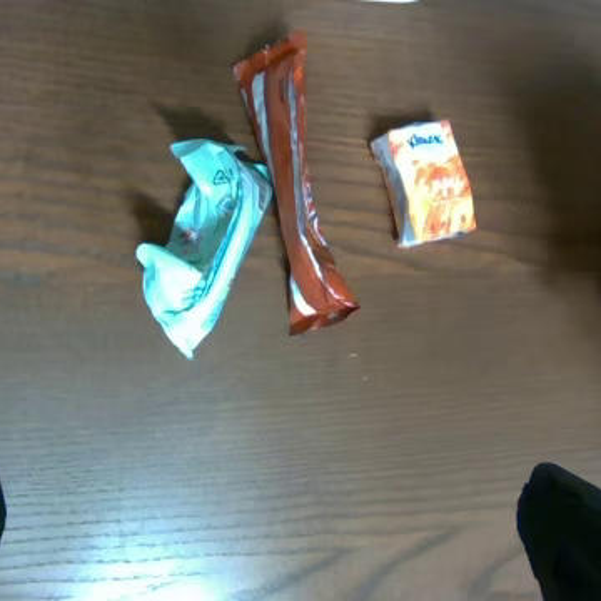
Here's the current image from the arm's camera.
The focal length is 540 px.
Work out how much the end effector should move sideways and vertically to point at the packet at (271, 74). right by 0.8 cm, up by 5.3 cm
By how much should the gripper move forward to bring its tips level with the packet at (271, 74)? 27.0 cm
